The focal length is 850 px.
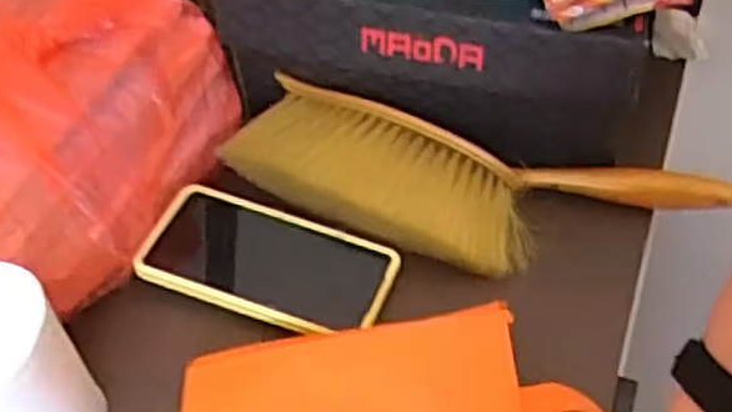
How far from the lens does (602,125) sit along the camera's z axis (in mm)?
640

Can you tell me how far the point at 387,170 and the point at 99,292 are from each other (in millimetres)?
209

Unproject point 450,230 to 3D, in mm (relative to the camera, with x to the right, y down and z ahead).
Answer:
(61, 17, 604)

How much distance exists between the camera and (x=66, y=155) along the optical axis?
0.555 m

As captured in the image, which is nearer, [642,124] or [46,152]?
[46,152]

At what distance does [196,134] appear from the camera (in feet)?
2.154

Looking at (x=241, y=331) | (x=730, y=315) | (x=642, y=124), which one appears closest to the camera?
(x=730, y=315)

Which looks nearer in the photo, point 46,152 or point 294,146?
point 46,152

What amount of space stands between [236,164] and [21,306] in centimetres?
20.7

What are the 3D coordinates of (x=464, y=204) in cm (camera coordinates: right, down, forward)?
(7.2, -0.2, 61.3)

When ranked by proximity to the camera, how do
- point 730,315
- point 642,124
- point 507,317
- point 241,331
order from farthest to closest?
1. point 642,124
2. point 241,331
3. point 507,317
4. point 730,315

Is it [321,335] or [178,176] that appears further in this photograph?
[178,176]

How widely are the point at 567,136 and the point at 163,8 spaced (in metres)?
0.315

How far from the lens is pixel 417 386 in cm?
51.4

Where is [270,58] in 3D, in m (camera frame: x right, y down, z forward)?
(-0.069, -0.111, 0.651)

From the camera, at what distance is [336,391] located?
20.70 inches

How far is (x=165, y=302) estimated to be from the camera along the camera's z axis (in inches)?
23.84

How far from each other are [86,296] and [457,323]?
9.48 inches

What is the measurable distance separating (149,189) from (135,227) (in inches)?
1.08

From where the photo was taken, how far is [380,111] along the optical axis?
2.108ft

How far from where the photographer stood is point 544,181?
0.642 m

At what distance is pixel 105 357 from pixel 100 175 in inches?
4.78

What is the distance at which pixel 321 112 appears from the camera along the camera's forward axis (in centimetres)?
66.1
